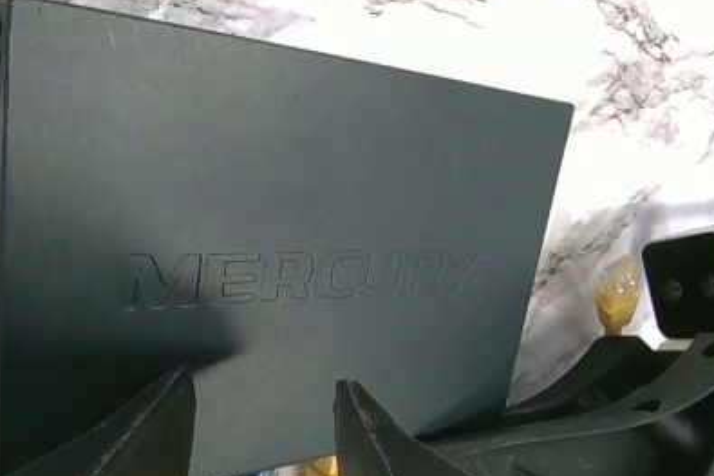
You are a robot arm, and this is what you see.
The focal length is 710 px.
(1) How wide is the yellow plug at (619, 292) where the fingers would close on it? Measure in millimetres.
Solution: Somewhere near 16 mm.
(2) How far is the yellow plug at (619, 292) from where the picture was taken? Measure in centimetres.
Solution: It's about 26 cm away.
